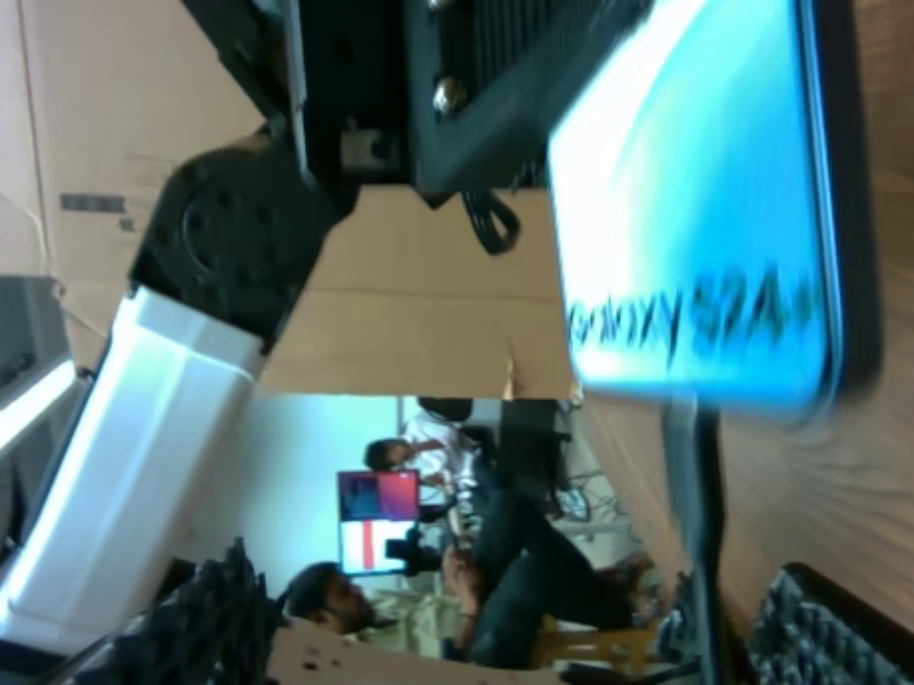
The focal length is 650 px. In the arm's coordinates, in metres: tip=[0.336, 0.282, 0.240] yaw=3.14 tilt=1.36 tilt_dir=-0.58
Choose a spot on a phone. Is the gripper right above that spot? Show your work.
Phone: pixel (711, 176)
Going straight down, the gripper lands: right of the image
Gap right in the image: about 0.019 m (measured in the arm's xy plane; from this camera angle, the point appears left of the landing spot)
Gap up in the image: about 0.059 m
Image right, in the arm's axes = (cos(yaw), sin(yaw)) = (cos(3.14), sin(3.14)) = (-1.000, 0.002)
Image up, in the arm's axes = (-sin(yaw), cos(yaw)) = (-0.002, -1.000)
Move = gap right * image right + gap up * image up = 0.019 * (-1.000, 0.002) + 0.059 * (-0.002, -1.000) = (-0.019, -0.059) m
Goal = tip + move = (0.336, 0.282) + (-0.019, -0.059) = (0.317, 0.223) m
Distance to move = sqrt((-0.019)^2 + (-0.059)^2) = 0.062 m
Lined up (within 0.02 m)? 0.062 >= 0.02, so no
